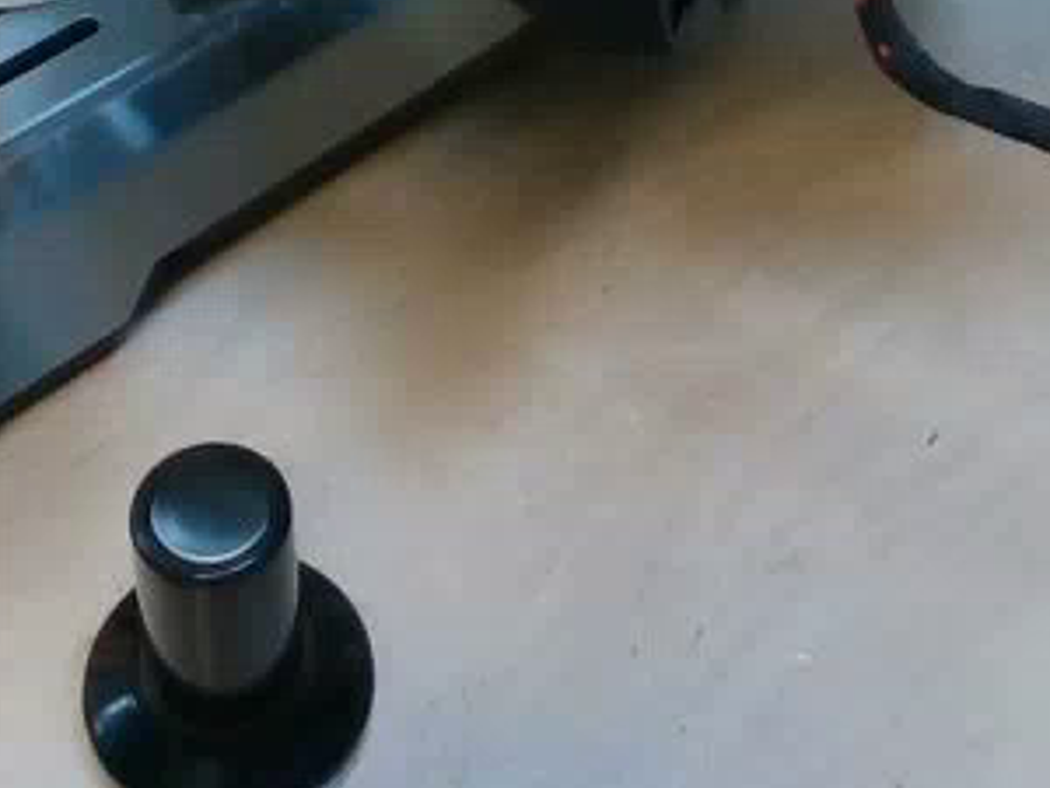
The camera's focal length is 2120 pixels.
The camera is 0.353m above the work surface.
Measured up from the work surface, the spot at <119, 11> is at 0.057m.
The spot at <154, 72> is 0.055m above the work surface.
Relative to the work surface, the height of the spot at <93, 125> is 0.053m.
